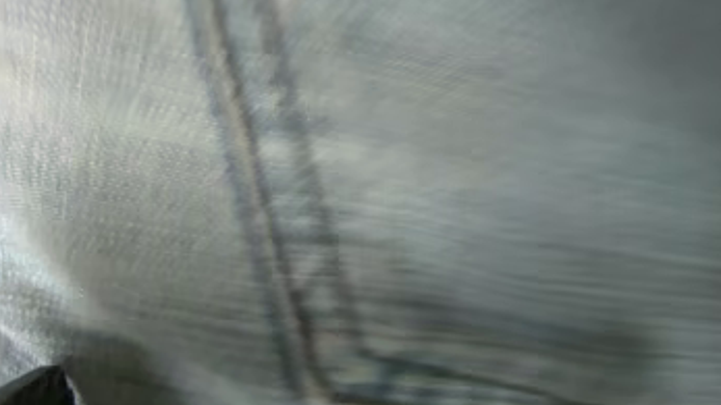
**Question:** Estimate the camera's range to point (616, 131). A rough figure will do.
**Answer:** about 4 inches

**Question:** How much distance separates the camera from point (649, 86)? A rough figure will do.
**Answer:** about 4 inches

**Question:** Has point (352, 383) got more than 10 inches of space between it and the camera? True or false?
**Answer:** false

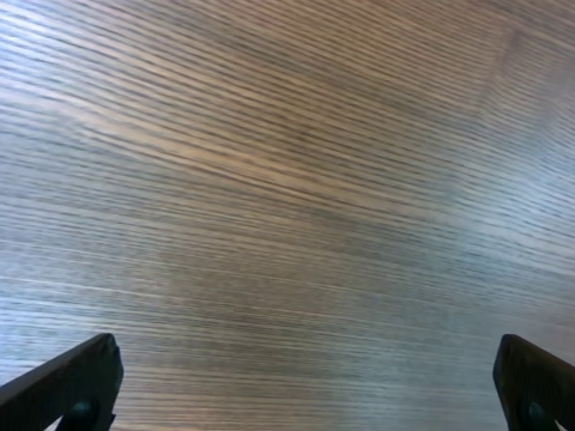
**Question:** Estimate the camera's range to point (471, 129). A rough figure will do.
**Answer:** about 7 inches

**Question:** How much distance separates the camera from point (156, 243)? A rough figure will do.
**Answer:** about 6 inches

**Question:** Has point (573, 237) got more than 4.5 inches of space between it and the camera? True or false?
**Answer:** true

